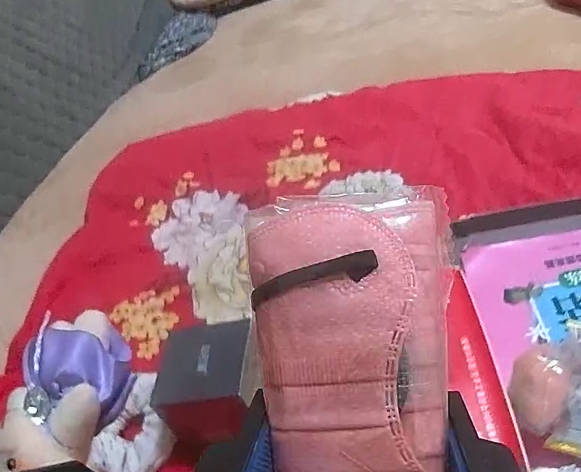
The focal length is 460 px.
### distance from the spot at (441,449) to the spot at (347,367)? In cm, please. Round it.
3 centimeters

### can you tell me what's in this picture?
a gripper is holding a clear packet with a folded pink face mask over a red floral cloth, with a plush toy, a dark box, a scrunchie and some colourful printed items around it.

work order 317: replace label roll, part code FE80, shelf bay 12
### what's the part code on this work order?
the part code is FE80.

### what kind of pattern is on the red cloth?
white and yellow flowers

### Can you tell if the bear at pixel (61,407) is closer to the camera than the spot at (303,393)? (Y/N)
N

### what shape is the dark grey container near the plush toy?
it's a boxy shape with flat sides and straight edges.

